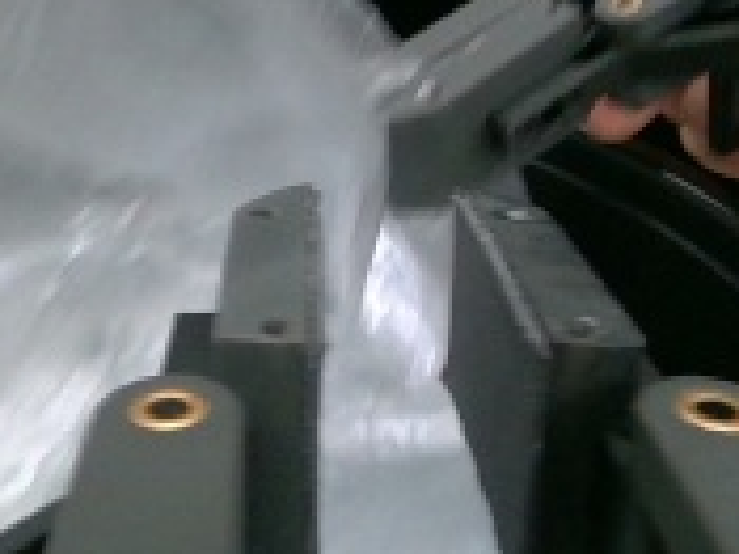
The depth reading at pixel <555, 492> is 3.1 inches.
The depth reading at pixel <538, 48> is 5.9 inches.
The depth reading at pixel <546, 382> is 3.0 inches.
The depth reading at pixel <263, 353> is 3.0 inches.
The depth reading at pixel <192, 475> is 2.4 inches.
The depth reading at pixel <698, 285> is 9.2 inches.
